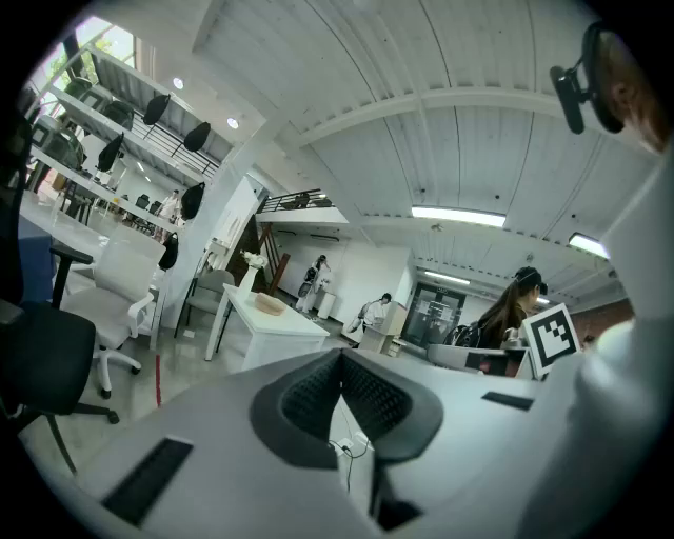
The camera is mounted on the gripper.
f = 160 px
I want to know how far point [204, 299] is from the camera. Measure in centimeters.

140.9 centimeters

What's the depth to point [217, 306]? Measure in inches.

53.5 inches

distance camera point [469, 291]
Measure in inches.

170.4 inches

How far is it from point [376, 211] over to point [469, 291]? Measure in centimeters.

420.3 centimeters

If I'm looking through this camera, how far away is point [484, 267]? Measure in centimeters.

304.7 centimeters

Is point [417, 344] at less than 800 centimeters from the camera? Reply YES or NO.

YES

